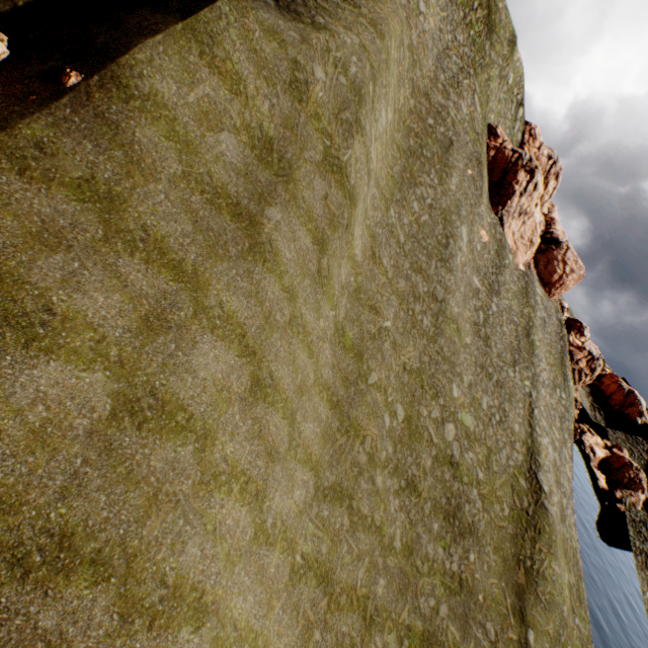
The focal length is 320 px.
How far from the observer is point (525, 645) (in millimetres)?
21750

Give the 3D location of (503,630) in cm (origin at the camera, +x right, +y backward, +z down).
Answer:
(1166, -2102, 1987)

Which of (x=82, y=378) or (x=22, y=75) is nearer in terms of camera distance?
(x=82, y=378)

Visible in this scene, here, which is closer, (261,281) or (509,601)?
(261,281)

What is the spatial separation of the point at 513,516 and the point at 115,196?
3268cm

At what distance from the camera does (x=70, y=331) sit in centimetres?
752

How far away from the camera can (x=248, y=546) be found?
10602mm

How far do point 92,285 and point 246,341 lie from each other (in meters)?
4.70

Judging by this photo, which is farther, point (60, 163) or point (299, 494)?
point (299, 494)

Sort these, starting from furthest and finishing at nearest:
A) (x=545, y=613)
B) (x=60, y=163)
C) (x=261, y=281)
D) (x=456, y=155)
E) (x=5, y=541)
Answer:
1. (x=456, y=155)
2. (x=545, y=613)
3. (x=261, y=281)
4. (x=60, y=163)
5. (x=5, y=541)

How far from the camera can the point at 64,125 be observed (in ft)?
28.7

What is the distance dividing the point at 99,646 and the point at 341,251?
15712 millimetres

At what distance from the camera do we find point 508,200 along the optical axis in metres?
39.5

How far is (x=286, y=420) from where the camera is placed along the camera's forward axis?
1276 centimetres

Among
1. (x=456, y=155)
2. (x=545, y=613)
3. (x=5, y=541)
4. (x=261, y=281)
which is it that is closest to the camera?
(x=5, y=541)

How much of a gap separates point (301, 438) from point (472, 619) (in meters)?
17.7

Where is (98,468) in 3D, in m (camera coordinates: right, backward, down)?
(-5.33, -7.67, 3.42)

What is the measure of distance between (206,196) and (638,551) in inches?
2472

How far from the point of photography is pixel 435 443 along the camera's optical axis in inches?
888

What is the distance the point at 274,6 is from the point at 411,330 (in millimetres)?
19008

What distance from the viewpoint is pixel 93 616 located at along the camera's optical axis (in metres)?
7.08

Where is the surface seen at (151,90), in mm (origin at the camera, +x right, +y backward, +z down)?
(-5316, -9977, -7186)

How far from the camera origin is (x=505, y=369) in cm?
3169
